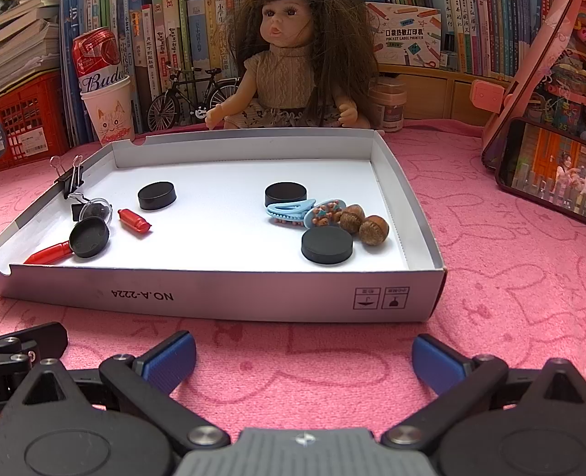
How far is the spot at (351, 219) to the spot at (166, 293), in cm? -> 12.8 cm
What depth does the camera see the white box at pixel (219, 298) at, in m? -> 0.161 m
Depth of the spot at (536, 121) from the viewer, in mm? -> 268 mm
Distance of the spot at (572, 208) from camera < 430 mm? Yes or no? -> yes
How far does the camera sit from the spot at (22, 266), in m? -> 0.159 m
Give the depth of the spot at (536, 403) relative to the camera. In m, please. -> 0.053 m
